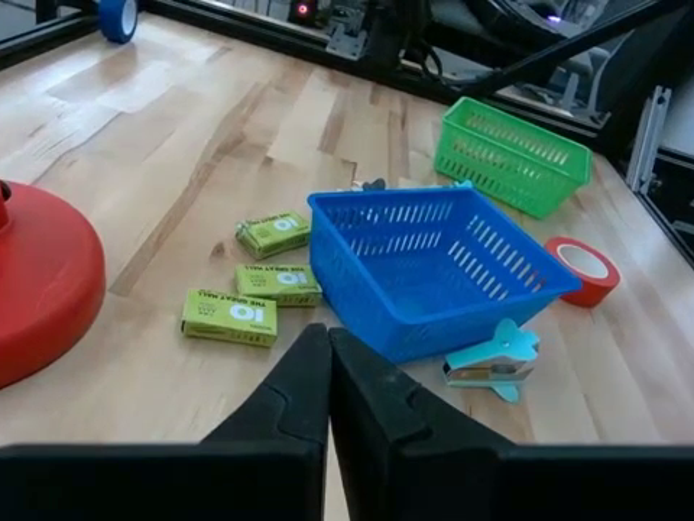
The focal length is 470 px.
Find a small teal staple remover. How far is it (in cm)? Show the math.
Pixel: (492, 359)
Endpoints: (483, 386), (501, 321)
Span in pixels = √((501 − 483)² + (386 − 321)²) = 67 px
Physical span ≈ 4.7 cm
Depth = focal length × physical span / span in pixels = 470 × 4.7 / 67 = 33.0 cm
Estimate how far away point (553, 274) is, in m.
0.330
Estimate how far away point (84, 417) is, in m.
0.250
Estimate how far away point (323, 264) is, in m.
0.340
